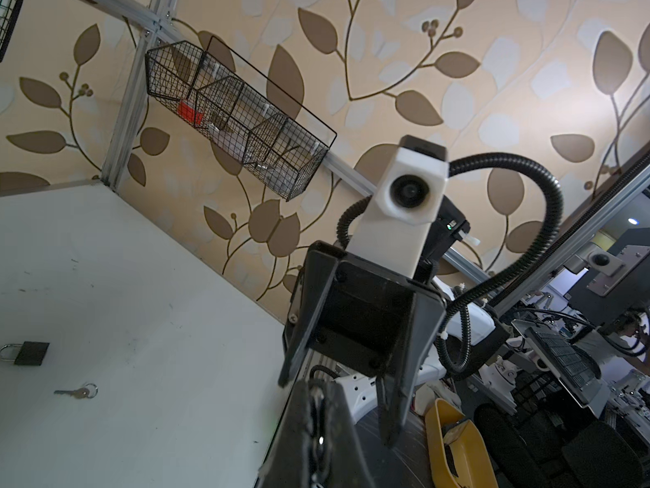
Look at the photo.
Along the viewing axis, the surface at x=207, y=36 lies beyond the surface at x=88, y=33 by 9 cm.
From the surface at x=580, y=22 to the surface at x=88, y=33 it is 95 cm.
The camera sees the surface at x=574, y=451 at a depth of 198 cm.
Of the surface at x=625, y=438 and the surface at x=580, y=22, the one with the larger depth is the surface at x=625, y=438.
